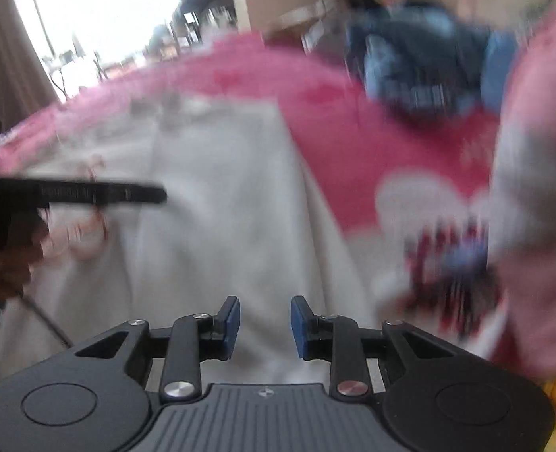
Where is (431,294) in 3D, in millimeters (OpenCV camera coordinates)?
(101, 44, 173)

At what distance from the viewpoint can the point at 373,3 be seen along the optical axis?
459 millimetres

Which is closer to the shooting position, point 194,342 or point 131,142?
point 194,342

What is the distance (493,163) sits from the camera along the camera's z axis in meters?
0.255

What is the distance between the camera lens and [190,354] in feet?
0.222

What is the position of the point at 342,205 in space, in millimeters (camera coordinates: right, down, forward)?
(52, -17, 238)

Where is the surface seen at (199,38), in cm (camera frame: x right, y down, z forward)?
(-53.1, -130.3, 171.4)

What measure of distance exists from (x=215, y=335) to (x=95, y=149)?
0.399 metres

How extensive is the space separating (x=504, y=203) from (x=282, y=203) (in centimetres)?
15.0

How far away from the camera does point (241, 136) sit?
0.295 meters

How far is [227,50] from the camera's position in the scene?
0.578 meters

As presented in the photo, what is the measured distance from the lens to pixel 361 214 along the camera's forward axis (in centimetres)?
23.0

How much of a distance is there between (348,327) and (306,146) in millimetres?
238

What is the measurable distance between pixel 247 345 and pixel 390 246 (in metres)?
0.125

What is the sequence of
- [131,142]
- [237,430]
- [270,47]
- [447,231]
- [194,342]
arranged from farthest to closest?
[270,47] > [131,142] > [447,231] > [194,342] > [237,430]

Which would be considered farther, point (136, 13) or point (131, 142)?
point (136, 13)

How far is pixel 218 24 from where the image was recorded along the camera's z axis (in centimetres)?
157.3

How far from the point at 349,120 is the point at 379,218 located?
0.152 meters

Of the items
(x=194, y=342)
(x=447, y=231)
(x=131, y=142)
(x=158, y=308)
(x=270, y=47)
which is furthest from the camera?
(x=270, y=47)

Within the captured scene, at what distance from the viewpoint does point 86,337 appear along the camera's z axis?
0.544ft

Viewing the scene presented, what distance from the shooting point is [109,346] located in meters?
0.068

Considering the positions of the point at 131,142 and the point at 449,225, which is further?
the point at 131,142

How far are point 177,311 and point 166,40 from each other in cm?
235.1
